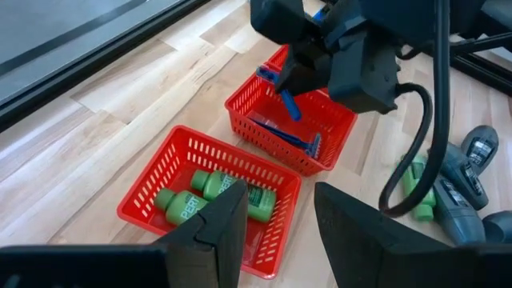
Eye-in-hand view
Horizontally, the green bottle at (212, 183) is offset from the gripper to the left.
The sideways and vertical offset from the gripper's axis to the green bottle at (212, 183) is 6 cm to the left and 8 cm down.
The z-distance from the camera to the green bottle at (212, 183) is 30 cm.
